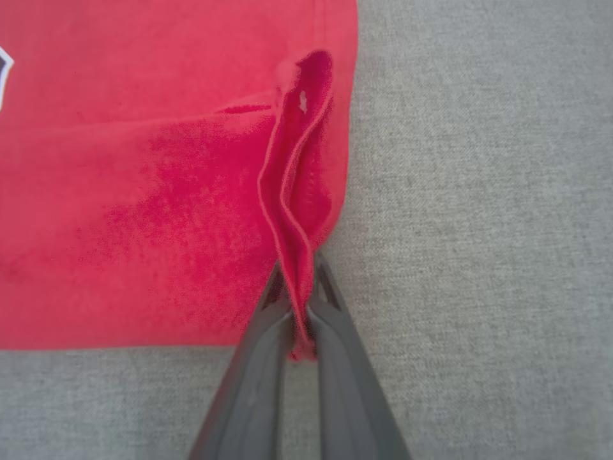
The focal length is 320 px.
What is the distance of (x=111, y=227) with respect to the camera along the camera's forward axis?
0.352ft

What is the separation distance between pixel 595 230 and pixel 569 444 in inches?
2.78

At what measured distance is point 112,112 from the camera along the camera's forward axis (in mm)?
126

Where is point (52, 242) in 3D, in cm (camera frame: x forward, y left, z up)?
(10.6, 8.8, -0.4)

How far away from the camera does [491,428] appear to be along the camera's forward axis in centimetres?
8.6

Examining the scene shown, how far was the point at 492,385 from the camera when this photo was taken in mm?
89

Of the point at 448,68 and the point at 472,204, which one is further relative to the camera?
the point at 448,68

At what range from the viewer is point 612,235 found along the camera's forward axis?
102 mm

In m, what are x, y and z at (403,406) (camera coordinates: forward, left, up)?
(0.089, -0.029, -0.053)

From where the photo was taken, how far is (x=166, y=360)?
0.095 metres

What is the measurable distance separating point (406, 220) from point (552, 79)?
3.55 inches

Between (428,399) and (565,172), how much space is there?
0.095 m

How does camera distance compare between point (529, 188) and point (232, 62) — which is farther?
point (232, 62)

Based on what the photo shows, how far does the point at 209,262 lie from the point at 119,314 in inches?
1.33

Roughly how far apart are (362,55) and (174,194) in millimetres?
93

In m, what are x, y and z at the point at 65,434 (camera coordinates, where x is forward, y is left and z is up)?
(0.089, 0.075, -0.063)

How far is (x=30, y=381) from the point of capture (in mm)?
93

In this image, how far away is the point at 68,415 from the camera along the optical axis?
9.1 cm

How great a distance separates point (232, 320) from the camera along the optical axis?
0.323ft

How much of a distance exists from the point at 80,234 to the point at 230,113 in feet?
0.221

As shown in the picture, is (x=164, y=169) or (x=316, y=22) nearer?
(x=164, y=169)
